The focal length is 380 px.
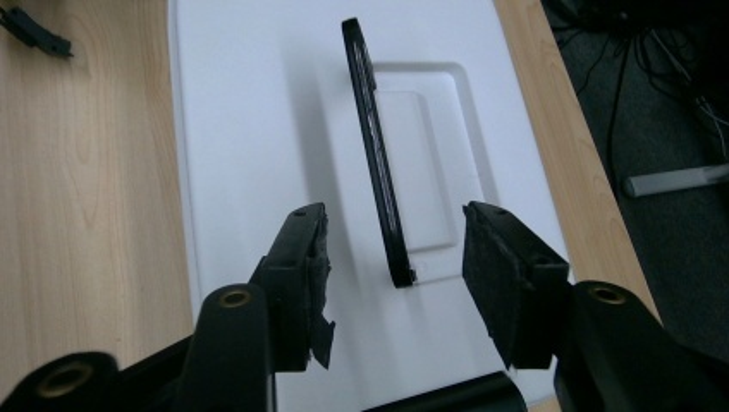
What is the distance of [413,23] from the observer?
20.4 centimetres

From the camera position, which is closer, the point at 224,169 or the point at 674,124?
the point at 224,169

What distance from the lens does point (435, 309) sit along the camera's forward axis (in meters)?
0.165

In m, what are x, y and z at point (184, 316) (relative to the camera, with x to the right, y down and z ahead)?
(-0.129, 0.080, 0.267)

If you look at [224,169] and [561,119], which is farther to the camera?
[561,119]

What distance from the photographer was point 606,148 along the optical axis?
125.9 cm

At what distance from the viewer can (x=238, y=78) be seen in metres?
0.170

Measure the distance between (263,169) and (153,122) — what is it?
188 mm

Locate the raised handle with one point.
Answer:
[375,145]

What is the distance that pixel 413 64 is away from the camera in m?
0.198

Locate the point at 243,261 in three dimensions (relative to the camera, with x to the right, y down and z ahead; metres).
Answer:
(-0.048, 0.022, 0.148)

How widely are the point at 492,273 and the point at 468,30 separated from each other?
0.176 meters

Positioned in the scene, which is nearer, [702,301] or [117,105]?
[117,105]

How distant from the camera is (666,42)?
57.10 inches

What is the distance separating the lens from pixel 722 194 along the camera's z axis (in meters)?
1.344

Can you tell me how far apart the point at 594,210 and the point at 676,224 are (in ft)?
3.929

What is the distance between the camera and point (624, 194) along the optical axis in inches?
48.43

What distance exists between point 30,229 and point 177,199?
96 mm
